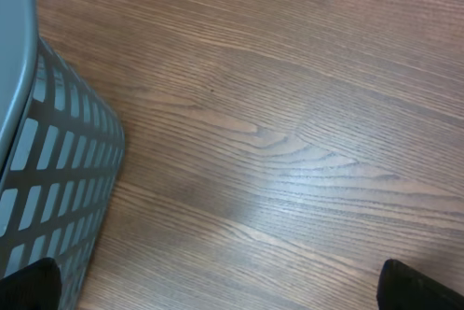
Vertically, in the gripper's view, how far is the basket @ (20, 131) from the jaws' center line?
Options: 2.7 centimetres down | 2.7 centimetres up
-> 2.7 centimetres up
Looking at this frame, should the TCP go left to align with the basket?
Options: No | Yes
-> Yes
What's the along-axis gap between the gripper tips and the basket?
Options: 6.1 centimetres | 3.1 centimetres | 0.8 centimetres | 1.6 centimetres
-> 6.1 centimetres
